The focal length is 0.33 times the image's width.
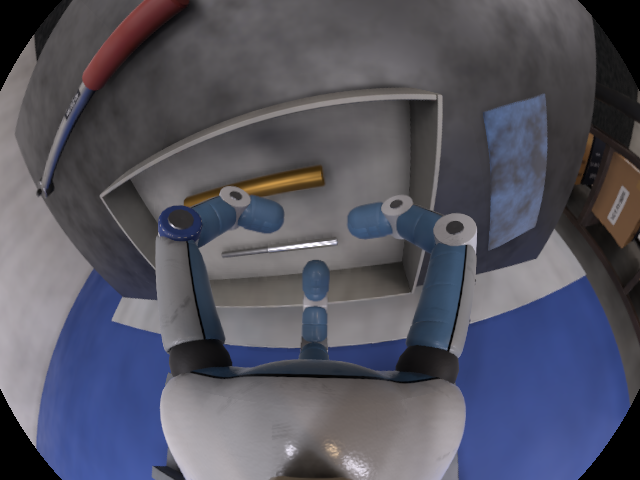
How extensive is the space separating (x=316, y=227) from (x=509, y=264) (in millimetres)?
344

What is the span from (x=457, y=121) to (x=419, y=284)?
0.769 feet

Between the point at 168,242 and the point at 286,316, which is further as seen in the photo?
the point at 286,316

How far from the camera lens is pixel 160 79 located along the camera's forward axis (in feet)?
0.352

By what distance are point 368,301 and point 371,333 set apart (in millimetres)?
96

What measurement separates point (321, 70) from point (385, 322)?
1.755ft

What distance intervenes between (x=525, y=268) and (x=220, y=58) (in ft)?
2.910

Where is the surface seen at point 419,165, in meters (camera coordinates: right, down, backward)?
(0.077, -0.058, -0.146)

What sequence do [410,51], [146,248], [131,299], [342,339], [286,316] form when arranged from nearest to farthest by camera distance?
[410,51] < [146,248] < [342,339] < [286,316] < [131,299]

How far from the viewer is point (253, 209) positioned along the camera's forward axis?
99mm

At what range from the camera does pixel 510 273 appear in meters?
0.486

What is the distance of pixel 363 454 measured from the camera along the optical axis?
0.70 inches

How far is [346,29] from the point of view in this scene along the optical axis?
9.5 centimetres

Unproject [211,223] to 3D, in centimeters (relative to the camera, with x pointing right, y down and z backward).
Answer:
(-4.4, -0.7, -7.9)

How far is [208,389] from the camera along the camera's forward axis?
3.1 centimetres

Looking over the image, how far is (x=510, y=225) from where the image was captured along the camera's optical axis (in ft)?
0.673

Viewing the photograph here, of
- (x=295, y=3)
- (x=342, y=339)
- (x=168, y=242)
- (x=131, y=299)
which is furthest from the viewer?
(x=131, y=299)

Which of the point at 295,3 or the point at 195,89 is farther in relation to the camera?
the point at 195,89

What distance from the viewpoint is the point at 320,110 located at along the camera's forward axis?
0.451 ft

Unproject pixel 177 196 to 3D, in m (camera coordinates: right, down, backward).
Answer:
(-0.152, -0.046, -0.188)

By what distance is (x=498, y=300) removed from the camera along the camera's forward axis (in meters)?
0.444

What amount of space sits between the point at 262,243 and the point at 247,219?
13.8 centimetres

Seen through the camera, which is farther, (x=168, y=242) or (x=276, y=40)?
(x=276, y=40)
